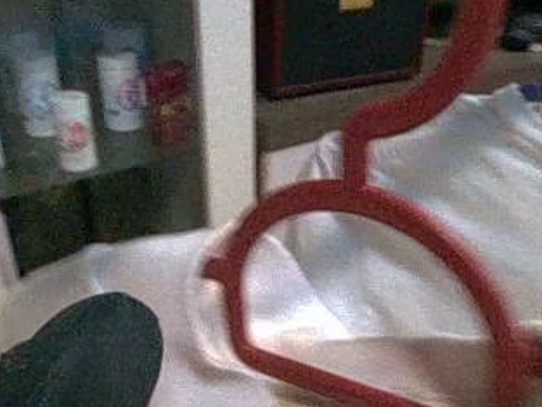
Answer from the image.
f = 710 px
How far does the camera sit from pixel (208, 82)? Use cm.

It's roughly 79.9 cm from the lens.

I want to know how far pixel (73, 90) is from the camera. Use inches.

30.7 in or so.

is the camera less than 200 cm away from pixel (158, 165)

Yep

